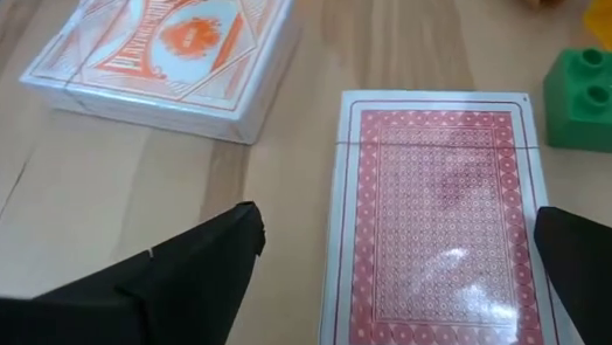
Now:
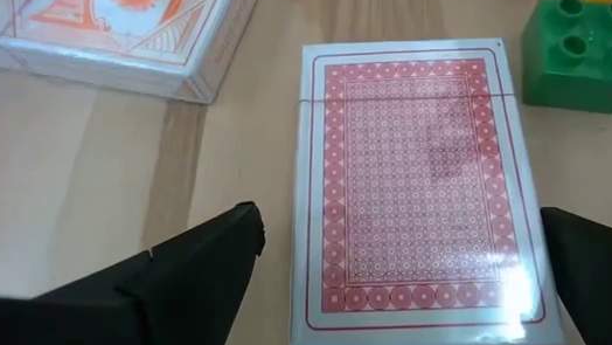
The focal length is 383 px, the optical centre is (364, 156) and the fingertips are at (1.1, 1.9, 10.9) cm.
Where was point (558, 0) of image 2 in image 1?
[581, 51]
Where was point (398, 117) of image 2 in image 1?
[428, 163]
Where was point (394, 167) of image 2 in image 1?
[421, 211]
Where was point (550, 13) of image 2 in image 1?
[573, 64]
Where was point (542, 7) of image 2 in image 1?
[565, 58]
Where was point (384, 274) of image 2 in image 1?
[409, 312]
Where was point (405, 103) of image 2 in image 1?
[435, 150]
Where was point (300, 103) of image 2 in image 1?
[337, 145]
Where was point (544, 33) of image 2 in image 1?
[568, 82]
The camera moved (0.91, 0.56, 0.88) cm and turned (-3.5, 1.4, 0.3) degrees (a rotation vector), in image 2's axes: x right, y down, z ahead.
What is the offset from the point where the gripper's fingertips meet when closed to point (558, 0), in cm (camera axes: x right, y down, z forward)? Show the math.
Same point in image 1: (581, 51)
Lens distortion: small
Corrected for the turn = (581, 51) rotated by (3.5, -1.4, -0.3) degrees = (572, 26)
Shift in y = 26 − 0 = 26 px
Pixels from centre = 26 − 156 = -130 px
Depth = (focal length × move down − pixels from centre × move ahead) / shift = (383 × 0.56 − (-130) × 0.88) / 26 = (214.48 − (-114.4)) / 26 = 328.88 / 26 = 12.6 cm
Right of the camera = (x − centre x) × depth / focal length = (558 − 364) × 12.6 / 383 = 6.4 cm
Down from the camera = (y − centre y) × depth / focal length = (0 − 156) × 12.6 / 383 = -5.1 cm
Offset = (right, down, depth) − fingertips = (6.4, -5.1, 12.6) − (1.1, 1.9, 10.9) = (5.3, -7.0, 1.7) cm
Between the fingers? no
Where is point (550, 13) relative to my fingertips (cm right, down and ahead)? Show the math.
Same point in image 1: (573, 64)
Lens distortion: small
Corrected for the turn = (573, 64) rotated by (3.5, -1.4, -0.3) degrees = (564, 39)
Shift in y = 39 − 13 = 26 px
Pixels from centre = 39 − 156 = -117 px
Depth = (focal length × move down − pixels from centre × move ahead) / shift = (383 × 0.56 − (-117) × 0.88) / 26 = (214.48 − (-102.96)) / 26 = 317.44 / 26 = 12.2 cm
Right of the camera = (x − centre x) × depth / focal length = (550 − 364) × 12.2 / 383 = 5.9 cm
Down from the camera = (y − centre y) × depth / focal length = (13 − 156) × 12.2 / 383 = -4.6 cm
Offset = (right, down, depth) − fingertips = (5.9, -4.6, 12.2) − (1.1, 1.9, 10.9) = (4.8, -6.5, 1.3) cm
Between the fingers? no
